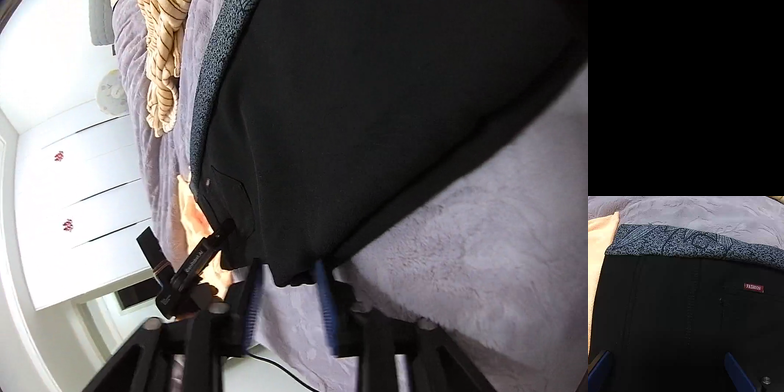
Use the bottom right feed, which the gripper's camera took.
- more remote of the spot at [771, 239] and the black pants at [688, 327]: the spot at [771, 239]
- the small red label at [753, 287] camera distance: 12.8 cm
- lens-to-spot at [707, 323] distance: 11.7 cm
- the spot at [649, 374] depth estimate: 10.2 cm
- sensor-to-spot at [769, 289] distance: 12.9 cm
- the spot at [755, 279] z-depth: 13.1 cm
